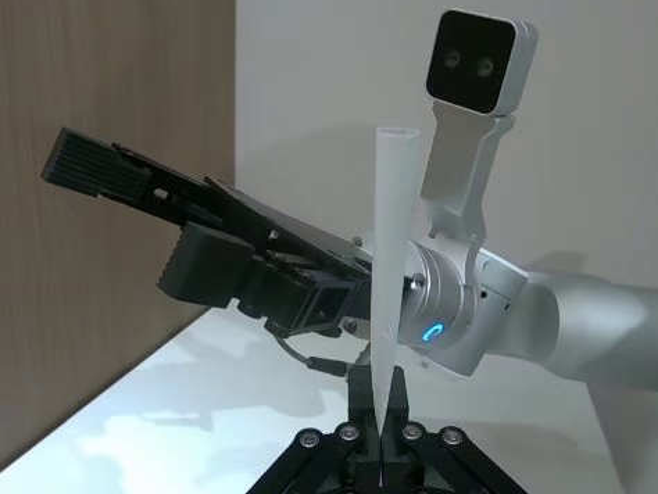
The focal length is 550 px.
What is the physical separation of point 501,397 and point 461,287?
14.48 inches

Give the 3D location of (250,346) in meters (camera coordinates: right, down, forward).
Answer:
(-0.096, 0.122, 0.673)

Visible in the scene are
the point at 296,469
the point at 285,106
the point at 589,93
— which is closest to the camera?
the point at 296,469

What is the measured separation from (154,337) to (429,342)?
43.7 centimetres

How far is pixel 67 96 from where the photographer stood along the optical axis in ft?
1.518

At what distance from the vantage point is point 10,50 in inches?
15.86

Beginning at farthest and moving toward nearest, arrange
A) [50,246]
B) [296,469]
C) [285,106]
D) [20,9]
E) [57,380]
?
[285,106] → [57,380] → [50,246] → [20,9] → [296,469]

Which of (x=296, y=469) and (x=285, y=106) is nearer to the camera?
(x=296, y=469)

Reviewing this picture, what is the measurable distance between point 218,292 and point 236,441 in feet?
1.280

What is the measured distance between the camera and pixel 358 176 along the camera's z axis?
0.766 metres

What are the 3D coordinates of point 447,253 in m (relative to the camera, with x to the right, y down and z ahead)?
(0.067, 0.004, 0.305)

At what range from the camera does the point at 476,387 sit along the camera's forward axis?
0.624 meters

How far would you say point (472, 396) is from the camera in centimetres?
60.8

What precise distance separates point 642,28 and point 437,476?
64.9 centimetres

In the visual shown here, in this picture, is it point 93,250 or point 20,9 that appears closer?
point 20,9

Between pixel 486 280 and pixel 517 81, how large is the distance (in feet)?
0.415

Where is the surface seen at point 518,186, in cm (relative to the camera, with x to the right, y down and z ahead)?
(24.8, -7.9, 70.6)

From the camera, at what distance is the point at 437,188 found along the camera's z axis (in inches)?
11.48

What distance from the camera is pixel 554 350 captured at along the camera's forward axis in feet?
1.118

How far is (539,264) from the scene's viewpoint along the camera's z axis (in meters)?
0.733

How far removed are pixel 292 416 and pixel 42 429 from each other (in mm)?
223

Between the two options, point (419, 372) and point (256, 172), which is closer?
point (419, 372)

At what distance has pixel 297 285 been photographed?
153 millimetres
